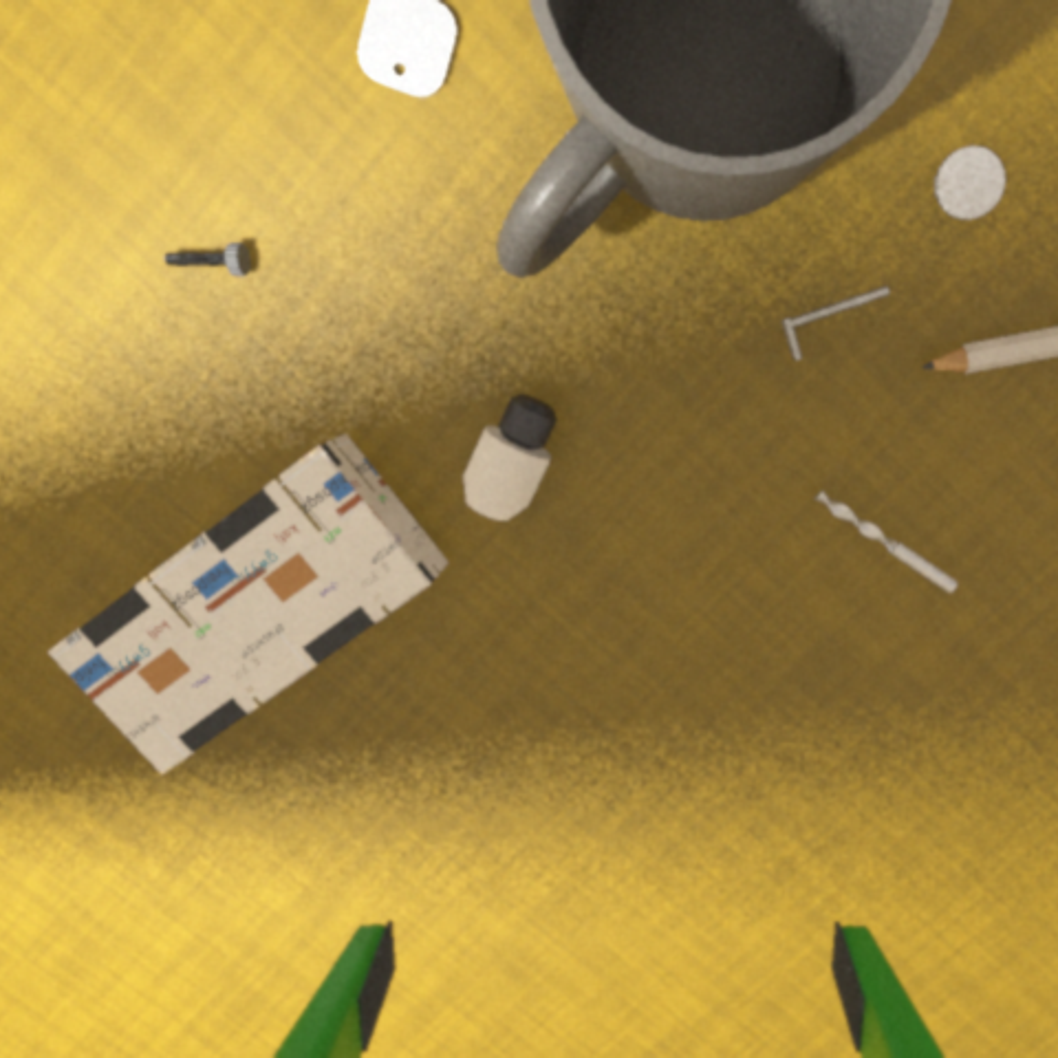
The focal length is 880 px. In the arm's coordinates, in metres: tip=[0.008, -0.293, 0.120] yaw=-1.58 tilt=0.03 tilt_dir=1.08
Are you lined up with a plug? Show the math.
Plug: pixel (510, 459)
Where the gripper would land: (634, 633)
Gap right in the image ≈ -0.037 m
Gap up in the image ≈ 0.063 m
Image right, in the arm's axes = (cos(yaw), sin(yaw)) = (cos(-1.58), sin(-1.58)) = (-0.009, -1.000)
Image up, in the arm's axes = (-sin(yaw), cos(yaw)) = (1.000, -0.009)
Move = gap right · image right + gap up · image up = -0.037 · (-0.009, -1.000) + 0.063 · (1.000, -0.009) = (0.063, 0.036) m
New position = tip + move = (0.008, -0.293) + (0.063, 0.036) = (0.071, -0.257) m
Distance to move = √(0.063² + 0.036²) = 0.073 m
Lined up (within 0.02 m)? 0.073 ≥ 0.02, so no
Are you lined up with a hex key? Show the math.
Hex key: pixel (825, 311)
Where the gripper would land: (634, 633)
Gap right in the image ≈ 0.057 m
Gap up in the image ≈ 0.107 m
Image right, in the arm's axes = (cos(yaw), sin(yaw)) = (cos(-1.58), sin(-1.58)) = (-0.009, -1.000)
Image up, in the arm's axes = (-sin(yaw), cos(yaw)) = (1.000, -0.009)
Move = gap right · image right + gap up · image up = 0.057 · (-0.009, -1.000) + 0.107 · (1.000, -0.009) = (0.106, -0.058) m
New position = tip + move = (0.008, -0.293) + (0.106, -0.058) = (0.114, -0.351) m
Distance to move = √(0.106² + (-0.058)²) = 0.121 m
Lined up (within 0.02 m)? 0.121 ≥ 0.02, so no
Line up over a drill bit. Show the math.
Drill bit: pixel (891, 545)
Where the gripper would land: (634, 633)
Gap right in the image ≈ 0.083 m
Gap up in the image ≈ 0.034 m
Image right, in the arm's axes = (cos(yaw), sin(yaw)) = (cos(-1.58), sin(-1.58)) = (-0.009, -1.000)
Image up, in the arm's axes = (-sin(yaw), cos(yaw)) = (1.000, -0.009)
Move = gap right · image right + gap up · image up = 0.083 · (-0.009, -1.000) + 0.034 · (1.000, -0.009) = (0.033, -0.083) m
New position = tip + move = (0.008, -0.293) + (0.033, -0.083) = (0.041, -0.376) m
Distance to move = √(0.033² + (-0.083)²) = 0.089 m
Lined up before moving (within 0.02 m)? 0.089 ≥ 0.02, so no
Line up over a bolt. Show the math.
Bolt: pixel (230, 258)
Where the gripper would land: (634, 633)
Gap right in the image ≈ -0.120 m
Gap up in the image ≈ 0.120 m
Image right, in the arm's axes = (cos(yaw), sin(yaw)) = (cos(-1.58), sin(-1.58)) = (-0.009, -1.000)
Image up, in the arm's axes = (-sin(yaw), cos(yaw)) = (1.000, -0.009)
Move = gap right · image right + gap up · image up = -0.120 · (-0.009, -1.000) + 0.120 · (1.000, -0.009) = (0.121, 0.119) m
New position = tip + move = (0.008, -0.293) + (0.121, 0.119) = (0.129, -0.174) m
Distance to move = √(0.121² + 0.119²) = 0.170 m
Lined up before moving (within 0.02 m)? 0.170 ≥ 0.02, so no
